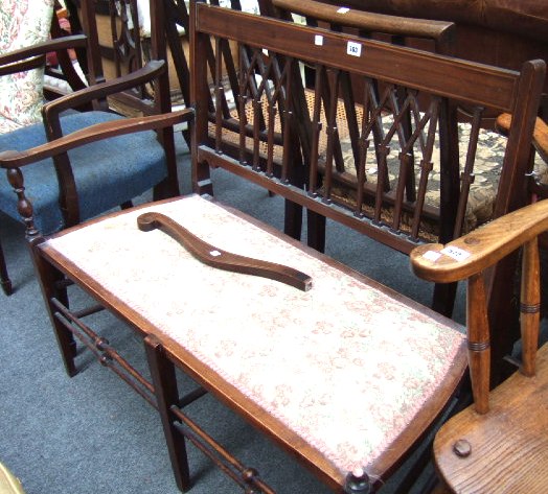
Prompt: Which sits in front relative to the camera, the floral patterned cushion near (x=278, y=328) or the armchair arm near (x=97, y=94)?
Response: floral patterned cushion

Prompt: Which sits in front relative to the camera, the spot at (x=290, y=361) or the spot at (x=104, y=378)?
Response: spot at (x=290, y=361)

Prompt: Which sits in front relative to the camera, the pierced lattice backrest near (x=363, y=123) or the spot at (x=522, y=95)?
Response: spot at (x=522, y=95)

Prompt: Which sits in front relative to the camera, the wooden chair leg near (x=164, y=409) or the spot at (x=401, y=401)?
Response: spot at (x=401, y=401)

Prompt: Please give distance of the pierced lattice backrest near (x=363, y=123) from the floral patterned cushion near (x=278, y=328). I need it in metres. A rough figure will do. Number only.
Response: 0.5

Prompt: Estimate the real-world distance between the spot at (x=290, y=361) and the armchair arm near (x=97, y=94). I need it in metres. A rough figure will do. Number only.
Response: 1.1

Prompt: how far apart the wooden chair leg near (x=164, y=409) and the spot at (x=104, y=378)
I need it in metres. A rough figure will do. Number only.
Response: 0.6

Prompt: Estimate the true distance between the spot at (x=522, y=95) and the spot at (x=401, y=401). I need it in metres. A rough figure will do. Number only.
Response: 0.7

